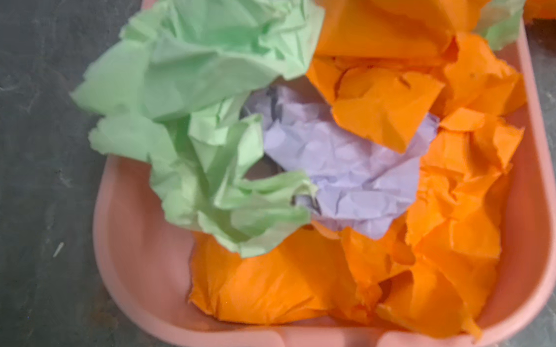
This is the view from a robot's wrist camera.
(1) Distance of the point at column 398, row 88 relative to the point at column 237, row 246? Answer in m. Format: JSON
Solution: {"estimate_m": 0.061}
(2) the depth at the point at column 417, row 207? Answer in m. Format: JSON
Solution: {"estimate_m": 0.100}
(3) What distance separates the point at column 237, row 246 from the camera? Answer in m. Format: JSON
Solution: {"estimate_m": 0.087}
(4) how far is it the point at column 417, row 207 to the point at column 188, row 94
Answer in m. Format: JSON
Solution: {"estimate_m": 0.072}
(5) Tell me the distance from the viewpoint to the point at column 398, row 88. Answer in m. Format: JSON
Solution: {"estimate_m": 0.093}
